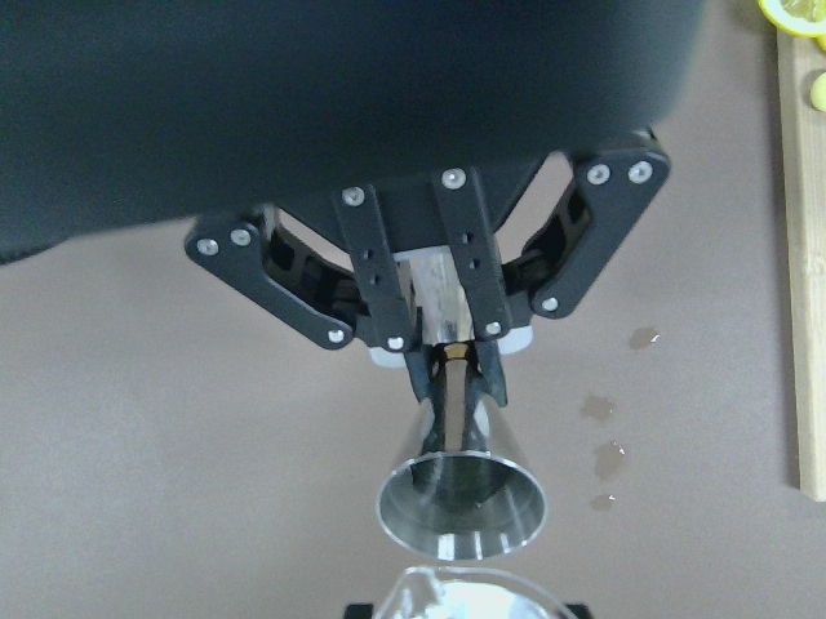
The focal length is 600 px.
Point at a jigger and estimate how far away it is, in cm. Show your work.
Pixel: (460, 484)
Opposite edges: (377, 501), (510, 434)
Apparent size = sqrt((510 - 377)^2 + (501 - 434)^2) = 149 px
True size: about 4.3 cm
Distance from the camera = focal length * true size / apparent size = 600 * 4.3 / 149 = 17.3 cm
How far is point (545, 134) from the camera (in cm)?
6.4
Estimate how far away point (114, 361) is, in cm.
40.4
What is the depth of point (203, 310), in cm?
39.4
